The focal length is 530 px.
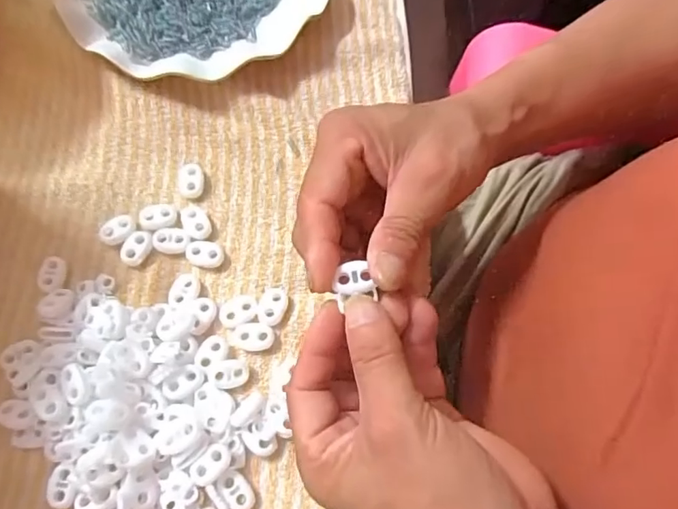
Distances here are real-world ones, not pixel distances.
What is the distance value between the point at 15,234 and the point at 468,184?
0.862ft

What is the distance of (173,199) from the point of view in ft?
1.066

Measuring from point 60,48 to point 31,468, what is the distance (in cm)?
28.4

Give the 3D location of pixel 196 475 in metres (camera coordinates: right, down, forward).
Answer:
(-0.071, 0.110, 0.247)

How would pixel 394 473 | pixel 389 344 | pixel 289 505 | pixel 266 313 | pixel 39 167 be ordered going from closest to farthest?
pixel 394 473 → pixel 389 344 → pixel 289 505 → pixel 266 313 → pixel 39 167

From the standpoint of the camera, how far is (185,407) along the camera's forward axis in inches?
10.31

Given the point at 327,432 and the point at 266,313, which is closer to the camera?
the point at 327,432

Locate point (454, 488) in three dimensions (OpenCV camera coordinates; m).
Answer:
(0.042, 0.087, 0.193)

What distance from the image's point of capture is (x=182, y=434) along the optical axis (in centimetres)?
25.1

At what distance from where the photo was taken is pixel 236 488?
0.252m

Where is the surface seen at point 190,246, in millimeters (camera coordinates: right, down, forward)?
(-88, -4, 306)

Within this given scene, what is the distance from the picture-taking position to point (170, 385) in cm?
26.4

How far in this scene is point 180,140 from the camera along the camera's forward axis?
342 mm

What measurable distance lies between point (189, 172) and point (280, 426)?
164 mm

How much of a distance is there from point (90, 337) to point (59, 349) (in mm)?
18

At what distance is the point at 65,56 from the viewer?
36.8 cm

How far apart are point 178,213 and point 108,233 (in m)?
0.043

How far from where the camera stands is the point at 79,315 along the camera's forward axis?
27.3cm

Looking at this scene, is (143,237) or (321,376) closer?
(321,376)

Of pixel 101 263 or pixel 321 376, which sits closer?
pixel 321 376

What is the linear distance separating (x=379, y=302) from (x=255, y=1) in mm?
255

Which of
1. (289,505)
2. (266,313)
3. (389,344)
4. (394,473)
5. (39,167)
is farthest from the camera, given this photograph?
(39,167)

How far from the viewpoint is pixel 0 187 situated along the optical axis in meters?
0.316
